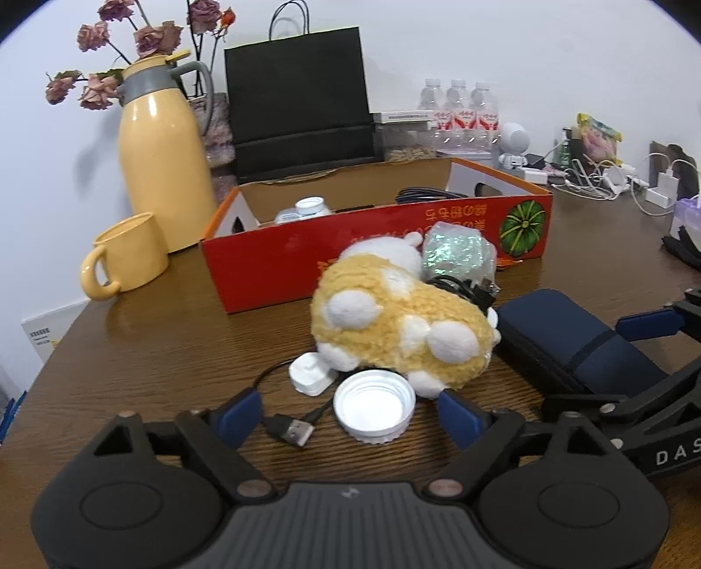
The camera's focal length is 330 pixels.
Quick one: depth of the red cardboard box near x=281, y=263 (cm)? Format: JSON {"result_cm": 25.0}
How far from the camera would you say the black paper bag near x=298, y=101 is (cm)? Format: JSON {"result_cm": 48.2}
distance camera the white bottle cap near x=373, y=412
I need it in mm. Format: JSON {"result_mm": 153}
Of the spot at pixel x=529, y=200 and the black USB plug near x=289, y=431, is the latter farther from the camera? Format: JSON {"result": false}
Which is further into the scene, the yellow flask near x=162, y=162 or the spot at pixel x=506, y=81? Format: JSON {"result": "spot at pixel x=506, y=81"}
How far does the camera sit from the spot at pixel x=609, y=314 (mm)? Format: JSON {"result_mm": 213}
